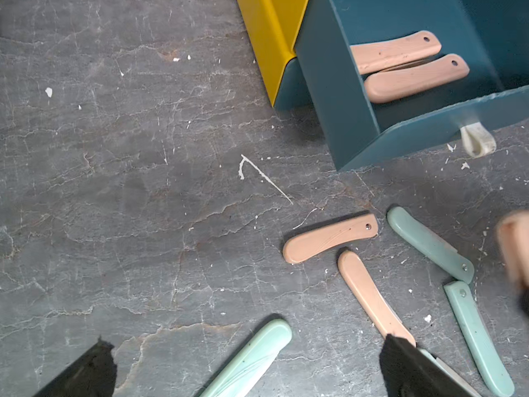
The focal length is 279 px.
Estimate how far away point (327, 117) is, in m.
0.197
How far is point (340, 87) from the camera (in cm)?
17.5
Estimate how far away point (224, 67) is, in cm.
30.9
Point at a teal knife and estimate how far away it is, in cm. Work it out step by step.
Position in the image: (244, 369)
Endpoints: (230, 361), (254, 383)
Size in pixels = sqrt((254 - 230)**2 + (383 - 361)**2) = 33 px
Actual size ~ 2.7 cm
Depth = focal length * actual size / size in pixels = 279 * 2.7 / 33 = 22.8 cm
